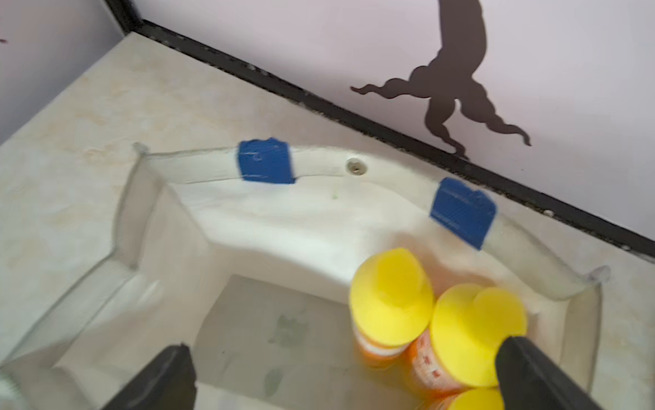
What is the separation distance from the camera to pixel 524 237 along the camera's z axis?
0.220m

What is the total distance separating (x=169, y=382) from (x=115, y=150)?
21.67 inches

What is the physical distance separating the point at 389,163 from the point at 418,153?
12.03 inches

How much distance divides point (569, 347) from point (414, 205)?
116 millimetres

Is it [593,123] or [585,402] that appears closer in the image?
[585,402]

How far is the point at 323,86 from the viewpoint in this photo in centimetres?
58.7

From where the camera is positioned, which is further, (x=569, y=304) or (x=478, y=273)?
(x=478, y=273)

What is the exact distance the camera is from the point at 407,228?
0.291 metres

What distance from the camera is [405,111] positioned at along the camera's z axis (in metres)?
0.532

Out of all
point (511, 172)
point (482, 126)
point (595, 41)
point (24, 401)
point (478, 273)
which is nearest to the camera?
point (24, 401)

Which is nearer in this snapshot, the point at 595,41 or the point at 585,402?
the point at 585,402

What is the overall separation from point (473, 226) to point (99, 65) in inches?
25.99

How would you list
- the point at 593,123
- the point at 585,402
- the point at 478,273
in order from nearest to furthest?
the point at 585,402
the point at 478,273
the point at 593,123

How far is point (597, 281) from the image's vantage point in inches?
7.87

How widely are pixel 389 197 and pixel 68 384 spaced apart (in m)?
0.218

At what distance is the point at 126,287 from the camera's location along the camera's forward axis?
25.6 centimetres

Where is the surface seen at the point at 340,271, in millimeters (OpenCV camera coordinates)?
(14, 61, 402)

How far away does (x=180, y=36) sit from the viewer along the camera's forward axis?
666 mm

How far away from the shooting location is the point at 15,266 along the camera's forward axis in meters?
0.493

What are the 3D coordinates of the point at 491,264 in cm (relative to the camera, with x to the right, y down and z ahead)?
(10.8, 3.4, 24.6)

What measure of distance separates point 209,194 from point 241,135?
10.64 inches

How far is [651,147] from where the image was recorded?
1.300 ft

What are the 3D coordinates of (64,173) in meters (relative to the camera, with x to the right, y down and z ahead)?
(-0.367, -0.045, 0.545)
